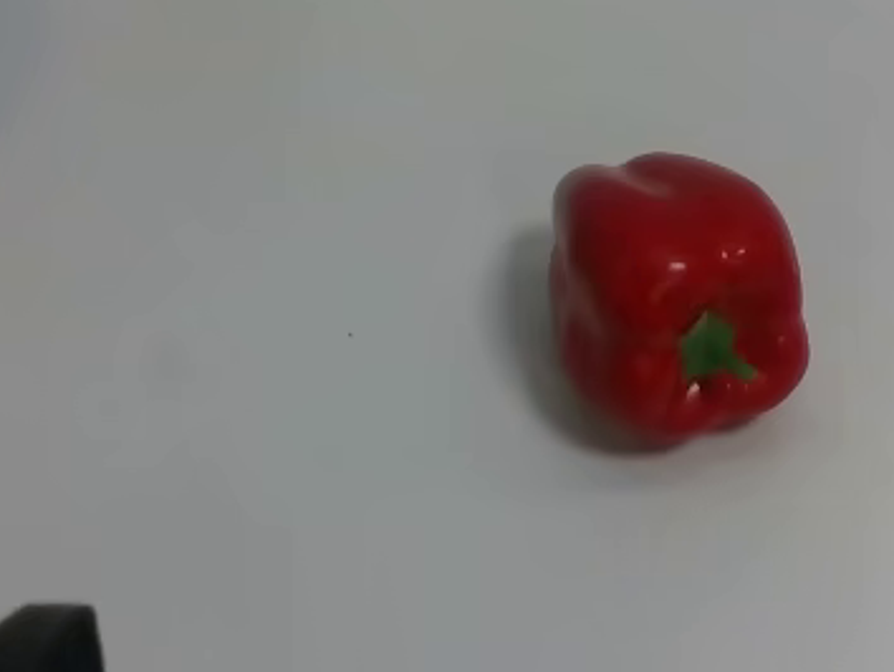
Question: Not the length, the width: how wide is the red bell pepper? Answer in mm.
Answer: 74 millimetres

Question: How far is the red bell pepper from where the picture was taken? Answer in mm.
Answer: 435 millimetres

